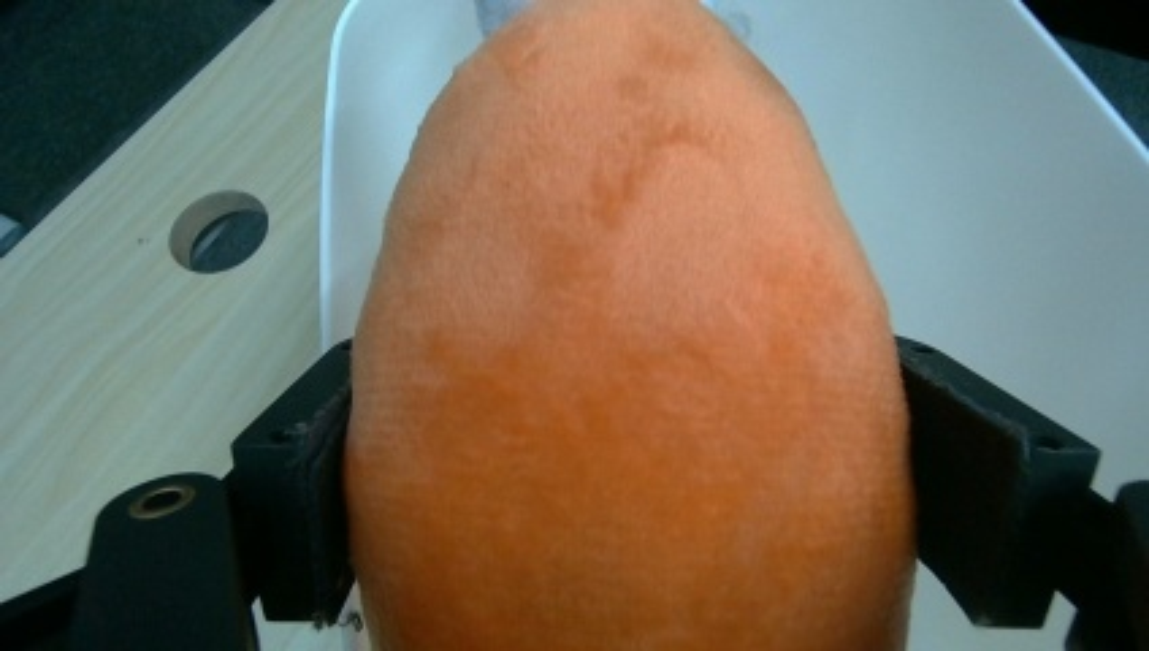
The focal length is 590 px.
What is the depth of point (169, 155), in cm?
31.2
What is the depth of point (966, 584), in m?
0.071
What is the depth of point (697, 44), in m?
0.073
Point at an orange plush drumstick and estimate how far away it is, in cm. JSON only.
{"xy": [627, 454], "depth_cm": 6.1}
